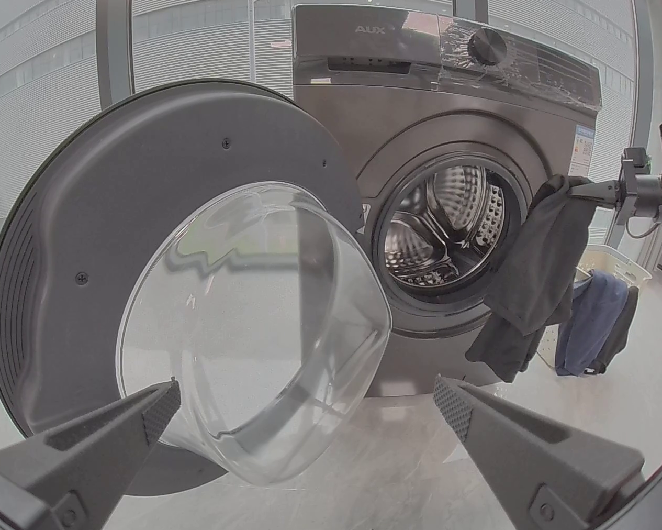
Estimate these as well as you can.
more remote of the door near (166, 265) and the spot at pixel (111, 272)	the door near (166, 265)
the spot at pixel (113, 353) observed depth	5.6 inches
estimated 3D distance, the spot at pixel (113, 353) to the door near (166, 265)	2.8 inches
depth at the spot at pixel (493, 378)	27.6 inches
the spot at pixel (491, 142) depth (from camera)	15.7 inches
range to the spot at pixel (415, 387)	26.8 inches
